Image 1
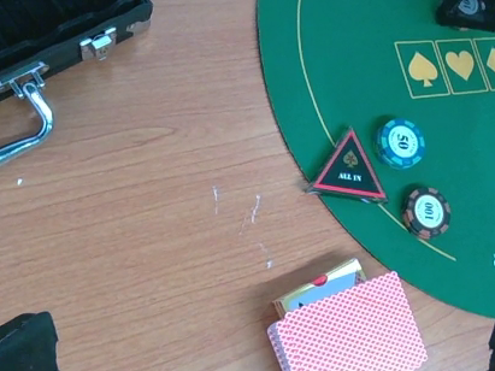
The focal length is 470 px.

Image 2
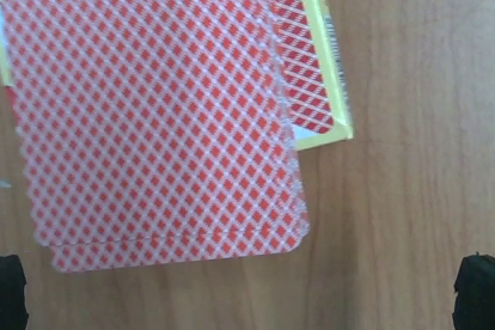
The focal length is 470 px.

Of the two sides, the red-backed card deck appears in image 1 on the right.
